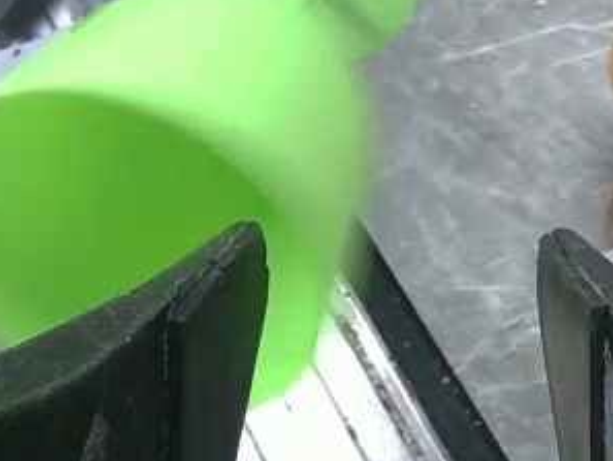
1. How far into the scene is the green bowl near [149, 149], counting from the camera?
~18.1 cm
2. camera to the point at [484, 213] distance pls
~57.9 cm
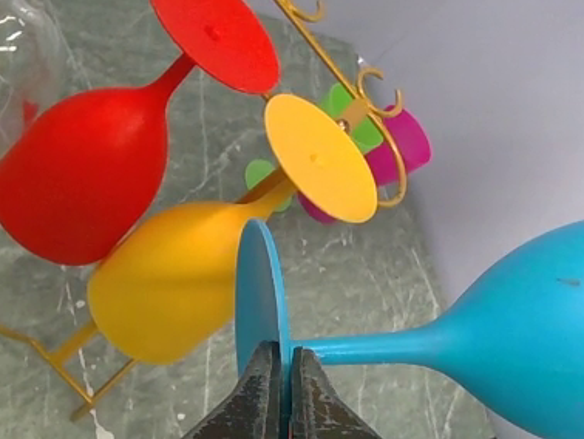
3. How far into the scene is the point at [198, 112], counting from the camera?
~76.9 cm
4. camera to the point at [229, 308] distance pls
~34.4 cm
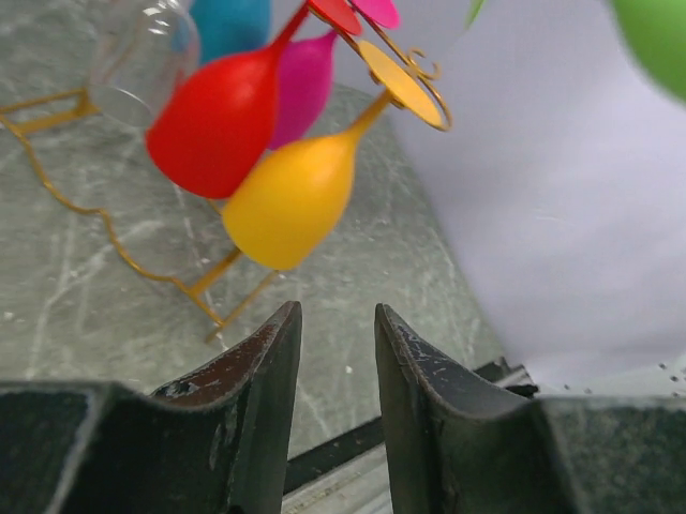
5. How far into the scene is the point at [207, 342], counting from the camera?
~47.2 cm
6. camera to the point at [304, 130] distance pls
~42.9 cm
